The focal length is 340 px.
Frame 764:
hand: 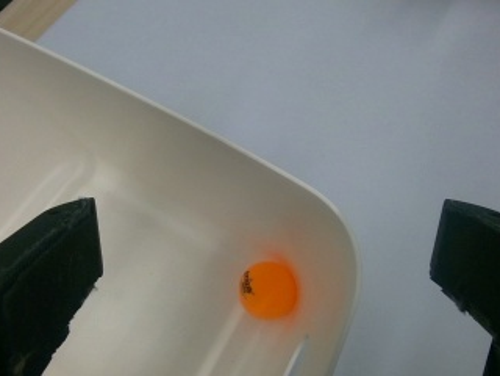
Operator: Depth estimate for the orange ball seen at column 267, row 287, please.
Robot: 25.9 cm
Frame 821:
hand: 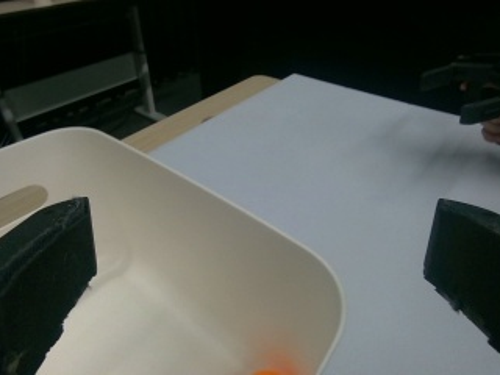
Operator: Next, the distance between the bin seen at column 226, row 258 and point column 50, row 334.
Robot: 16.6 cm
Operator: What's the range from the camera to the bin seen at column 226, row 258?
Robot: 23.1 cm
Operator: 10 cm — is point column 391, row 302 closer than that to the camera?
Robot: no
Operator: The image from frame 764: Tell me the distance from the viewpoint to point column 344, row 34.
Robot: 37.3 cm
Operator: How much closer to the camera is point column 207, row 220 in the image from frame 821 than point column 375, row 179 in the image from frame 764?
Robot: 8.3 cm
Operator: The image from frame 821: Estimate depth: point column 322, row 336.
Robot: 18.4 cm
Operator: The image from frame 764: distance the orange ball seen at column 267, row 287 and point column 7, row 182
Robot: 22.6 cm
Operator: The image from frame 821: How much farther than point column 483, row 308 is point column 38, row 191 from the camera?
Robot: 39.4 cm
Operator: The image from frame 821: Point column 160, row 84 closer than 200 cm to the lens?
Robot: no
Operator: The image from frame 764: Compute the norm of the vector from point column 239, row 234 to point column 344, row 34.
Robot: 25.4 cm
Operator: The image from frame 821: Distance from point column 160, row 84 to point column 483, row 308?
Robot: 278.2 cm
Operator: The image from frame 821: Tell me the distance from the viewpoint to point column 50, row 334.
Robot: 6.7 cm
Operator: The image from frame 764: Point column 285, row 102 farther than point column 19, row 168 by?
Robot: 6.8 cm
